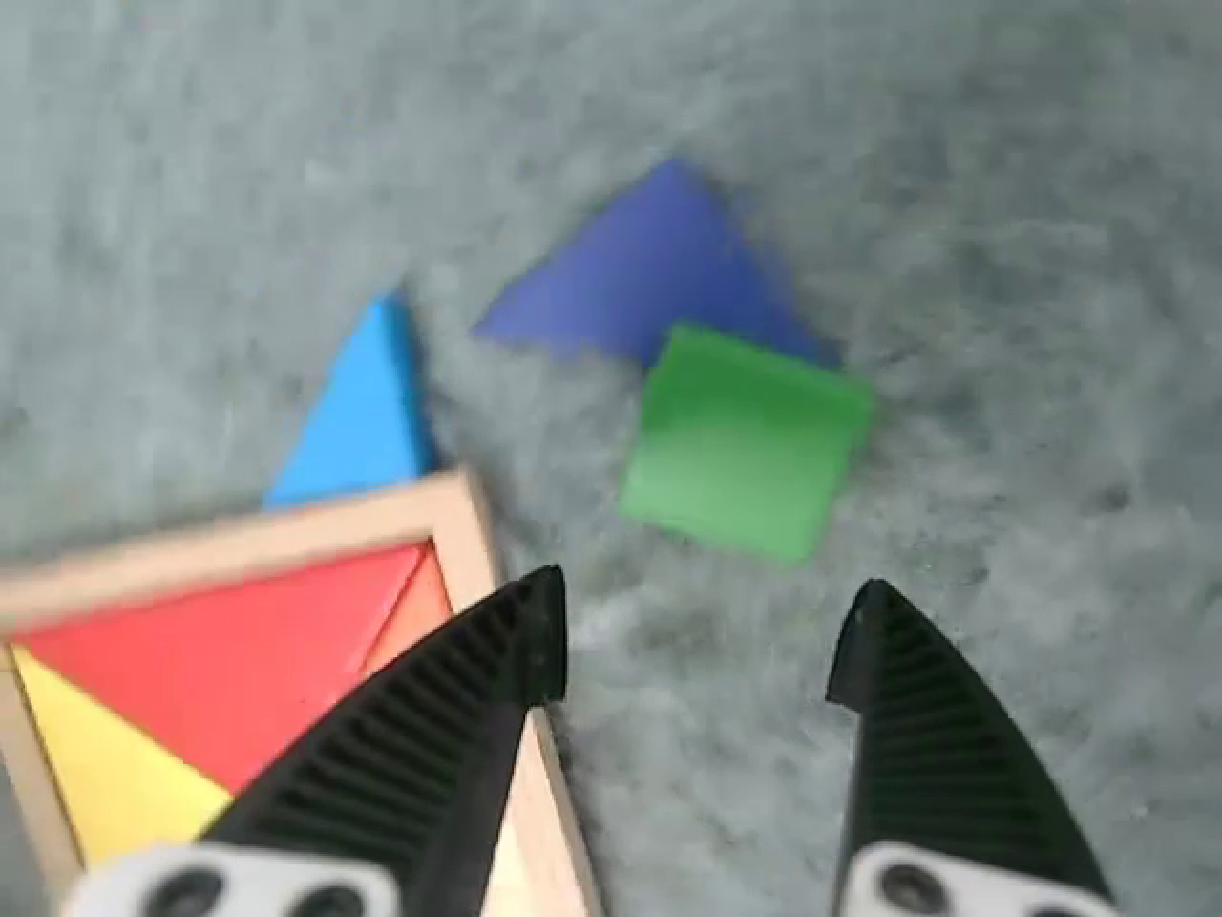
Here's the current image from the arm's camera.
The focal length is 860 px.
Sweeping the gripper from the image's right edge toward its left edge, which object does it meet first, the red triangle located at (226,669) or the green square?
the green square
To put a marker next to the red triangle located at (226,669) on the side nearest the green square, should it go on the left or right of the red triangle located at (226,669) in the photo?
right
